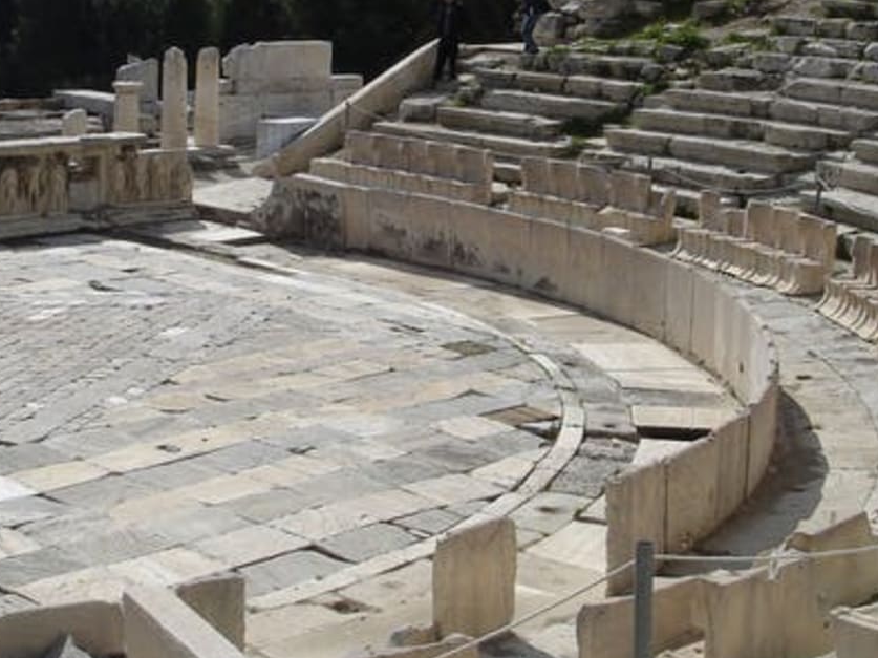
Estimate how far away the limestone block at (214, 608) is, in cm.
709.8
